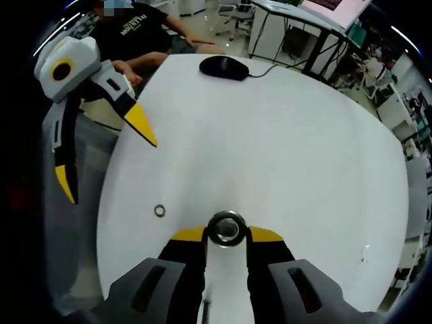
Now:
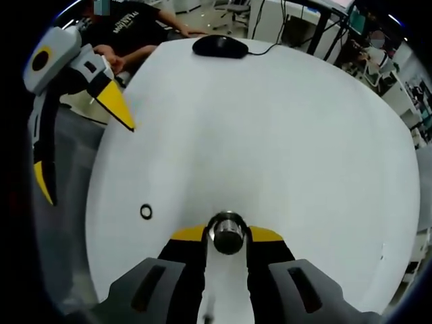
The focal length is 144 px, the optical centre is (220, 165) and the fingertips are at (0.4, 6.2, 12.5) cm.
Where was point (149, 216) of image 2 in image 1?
[162, 214]
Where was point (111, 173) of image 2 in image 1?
[125, 176]
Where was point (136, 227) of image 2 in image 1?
[148, 224]
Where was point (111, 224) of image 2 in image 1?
[125, 221]
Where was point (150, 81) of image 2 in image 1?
[160, 95]
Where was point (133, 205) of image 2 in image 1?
[147, 205]
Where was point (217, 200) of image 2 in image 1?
[219, 202]
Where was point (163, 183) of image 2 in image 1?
[172, 188]
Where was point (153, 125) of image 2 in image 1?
[164, 138]
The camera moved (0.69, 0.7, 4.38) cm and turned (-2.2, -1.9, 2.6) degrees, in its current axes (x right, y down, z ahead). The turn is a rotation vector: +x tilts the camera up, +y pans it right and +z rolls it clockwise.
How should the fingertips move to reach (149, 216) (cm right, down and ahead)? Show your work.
Match in image 1: (162, 214)
Lens distortion: too large to triangulate
Depth: about 14.8 cm
Right of the camera: about -8.4 cm
Down from the camera: about 6.1 cm
Offset = (right, down, depth) - fingertips = (-8.4, 6.1, 14.8) - (0.4, 6.2, 12.5) = (-8.8, -0.1, 2.3) cm
Between the fingers? no
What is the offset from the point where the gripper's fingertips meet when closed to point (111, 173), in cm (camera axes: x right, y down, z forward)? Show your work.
Match in image 1: (125, 176)
Lens distortion: too large to triangulate
Depth: about 16.4 cm
Right of the camera: about -16.0 cm
Down from the camera: about 1.2 cm
Offset = (right, down, depth) - fingertips = (-16.0, 1.2, 16.4) - (0.4, 6.2, 12.5) = (-16.4, -5.0, 3.9) cm
Between the fingers? no
